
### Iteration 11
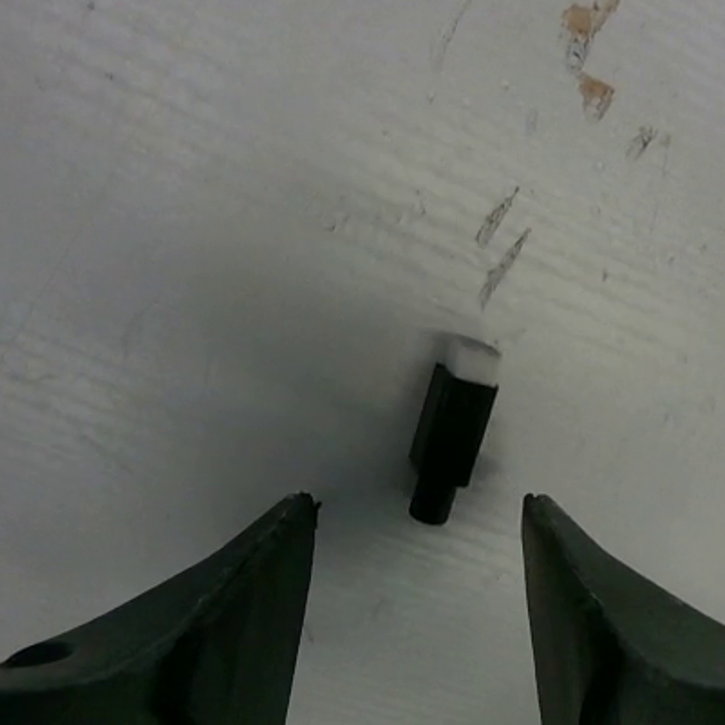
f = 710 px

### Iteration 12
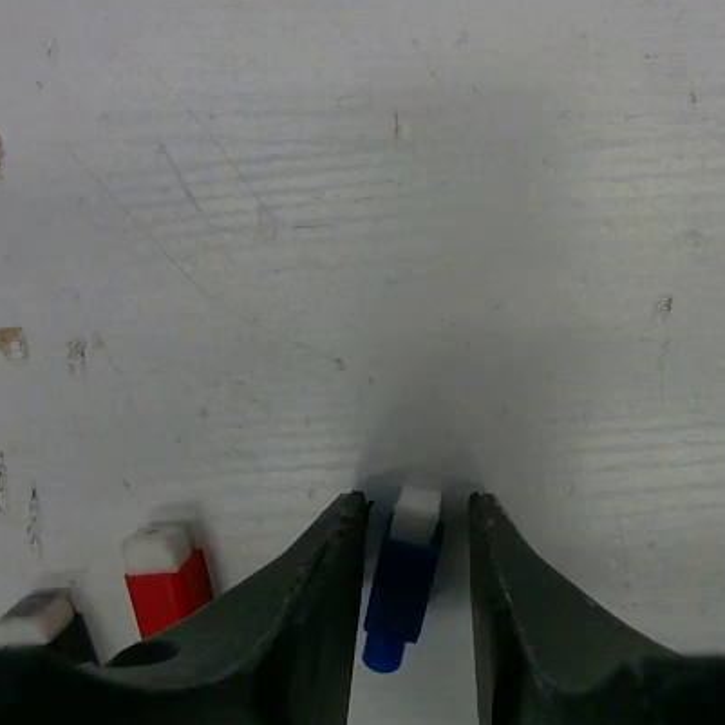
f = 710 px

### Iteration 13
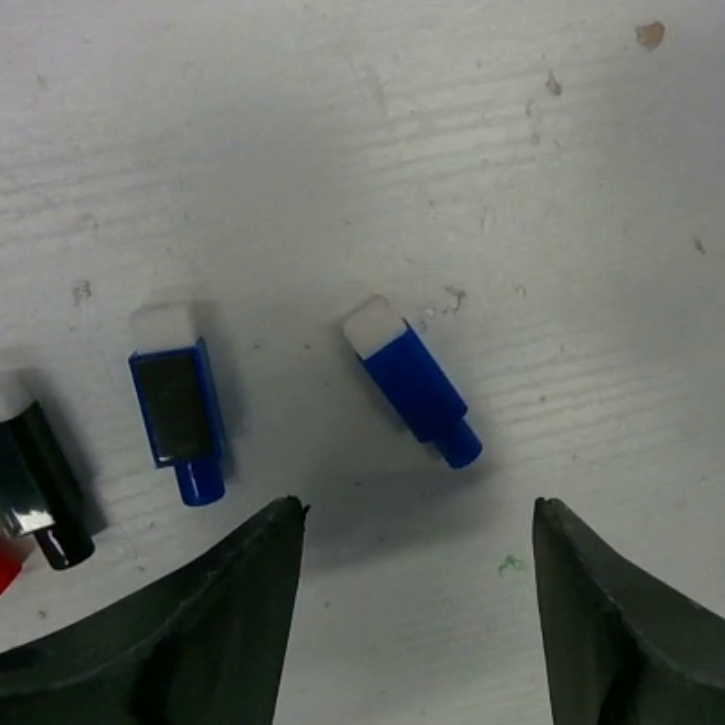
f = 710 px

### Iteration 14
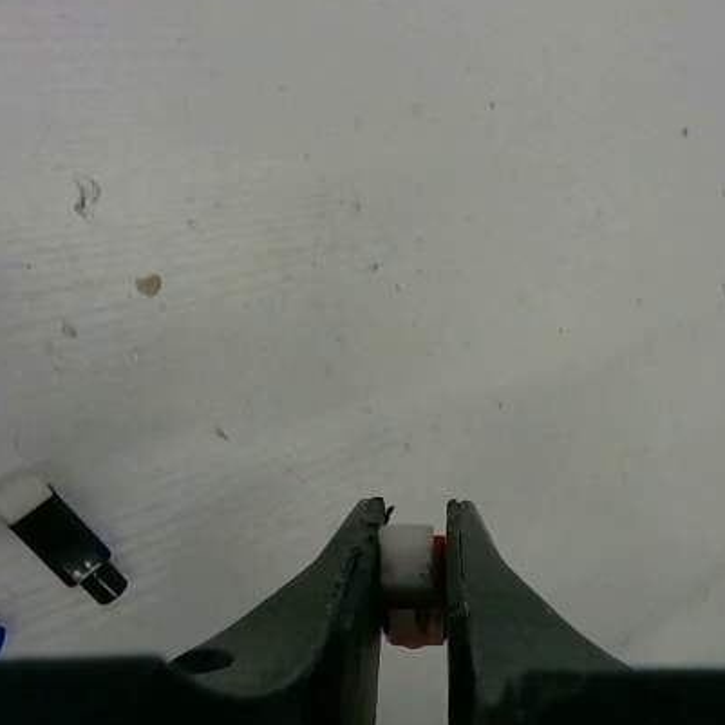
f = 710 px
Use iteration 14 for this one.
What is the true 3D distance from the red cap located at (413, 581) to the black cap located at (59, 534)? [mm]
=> About 111 mm.
